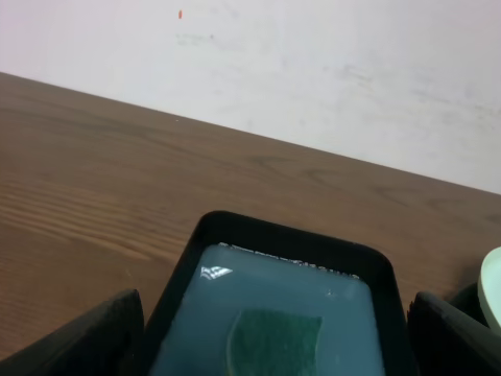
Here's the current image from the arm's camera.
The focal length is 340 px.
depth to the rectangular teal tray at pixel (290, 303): 0.30 m
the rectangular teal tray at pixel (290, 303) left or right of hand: right
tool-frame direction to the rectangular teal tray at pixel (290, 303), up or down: down
